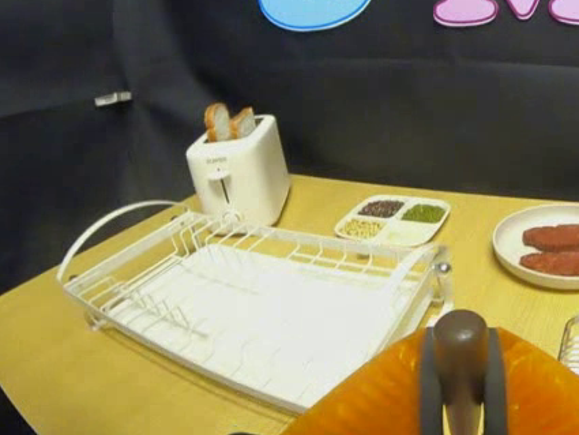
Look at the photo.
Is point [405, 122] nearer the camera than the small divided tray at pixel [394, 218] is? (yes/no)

no

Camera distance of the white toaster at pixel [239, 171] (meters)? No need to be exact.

Looks like 0.66 m.

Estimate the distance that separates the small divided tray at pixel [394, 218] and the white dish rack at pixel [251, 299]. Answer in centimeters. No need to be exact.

25 cm or so.

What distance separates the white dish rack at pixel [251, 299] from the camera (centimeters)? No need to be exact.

54 cm, roughly.

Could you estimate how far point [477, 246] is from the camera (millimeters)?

The camera is 552 mm from point [477, 246].

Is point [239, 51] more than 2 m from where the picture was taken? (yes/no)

no

